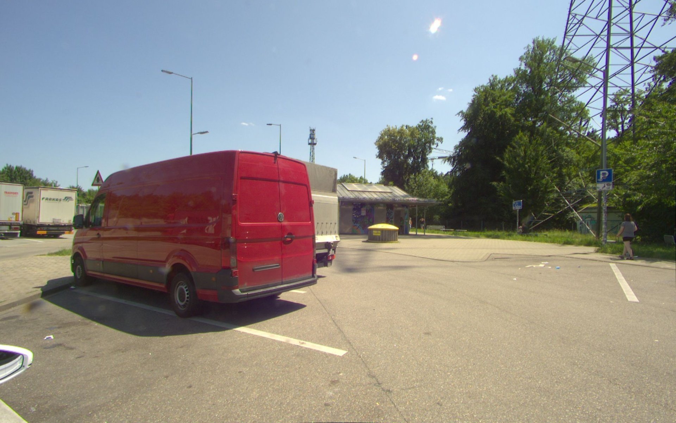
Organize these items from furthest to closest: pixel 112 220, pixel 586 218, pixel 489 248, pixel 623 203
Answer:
1. pixel 586 218
2. pixel 623 203
3. pixel 489 248
4. pixel 112 220

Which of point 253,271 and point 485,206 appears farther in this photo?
point 485,206

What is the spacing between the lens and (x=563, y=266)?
1152cm

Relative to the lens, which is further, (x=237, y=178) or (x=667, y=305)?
(x=667, y=305)

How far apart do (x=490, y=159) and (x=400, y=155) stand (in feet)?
61.8

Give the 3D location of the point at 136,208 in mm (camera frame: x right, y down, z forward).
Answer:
(-3827, -177, 6543)

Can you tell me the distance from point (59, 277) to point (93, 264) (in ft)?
5.82

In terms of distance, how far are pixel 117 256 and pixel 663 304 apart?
10.3 metres

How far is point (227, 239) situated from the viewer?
4.86 m

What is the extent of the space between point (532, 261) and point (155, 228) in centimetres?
1275

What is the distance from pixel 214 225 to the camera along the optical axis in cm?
505

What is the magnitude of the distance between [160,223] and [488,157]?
171 feet

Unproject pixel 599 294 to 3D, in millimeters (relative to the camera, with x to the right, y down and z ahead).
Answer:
(5344, 1500, 7067)

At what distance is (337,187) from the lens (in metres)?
9.66

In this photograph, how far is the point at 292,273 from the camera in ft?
18.7

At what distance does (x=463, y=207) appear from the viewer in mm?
59407

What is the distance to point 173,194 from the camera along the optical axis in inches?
227

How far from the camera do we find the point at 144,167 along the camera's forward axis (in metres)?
6.59

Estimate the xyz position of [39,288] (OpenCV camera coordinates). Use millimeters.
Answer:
(-6328, 1426, 7328)

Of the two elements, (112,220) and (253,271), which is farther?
(112,220)

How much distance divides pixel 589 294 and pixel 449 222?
5587 cm

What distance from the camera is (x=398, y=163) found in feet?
213

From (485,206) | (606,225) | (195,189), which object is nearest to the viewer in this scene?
(195,189)
